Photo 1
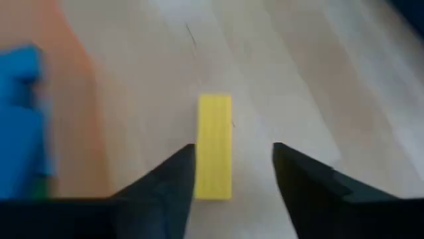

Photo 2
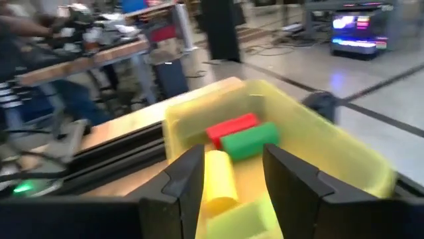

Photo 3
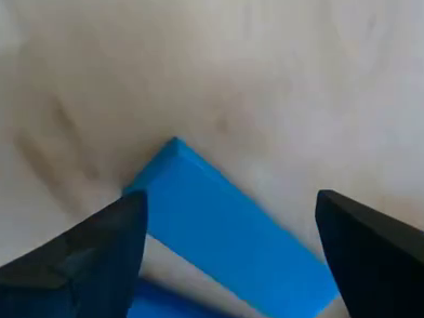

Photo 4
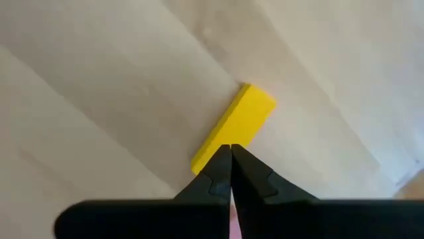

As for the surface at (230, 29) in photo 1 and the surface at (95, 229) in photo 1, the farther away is the surface at (230, 29) in photo 1.
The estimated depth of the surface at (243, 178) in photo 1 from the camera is one hundred fifty-seven millimetres.
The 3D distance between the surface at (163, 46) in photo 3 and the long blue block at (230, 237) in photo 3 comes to seventy millimetres.
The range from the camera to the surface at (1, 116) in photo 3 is one hundred six millimetres.
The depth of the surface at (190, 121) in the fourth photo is one hundred sixty-three millimetres.
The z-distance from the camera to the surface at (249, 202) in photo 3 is one hundred twenty-five millimetres.
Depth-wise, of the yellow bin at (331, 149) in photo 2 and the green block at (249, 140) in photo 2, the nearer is the yellow bin.
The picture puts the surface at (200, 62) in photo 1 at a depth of one hundred eighty-three millimetres.
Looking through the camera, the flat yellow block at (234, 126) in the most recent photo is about one hundred fifty-seven millimetres away.
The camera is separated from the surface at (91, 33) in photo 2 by one thousand four hundred forty-six millimetres.
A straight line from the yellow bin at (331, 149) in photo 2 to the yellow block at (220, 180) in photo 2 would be ninety-four millimetres long.
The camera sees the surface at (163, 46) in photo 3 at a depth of one hundred nine millimetres.
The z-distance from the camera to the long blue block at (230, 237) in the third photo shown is one hundred twenty-seven millimetres.
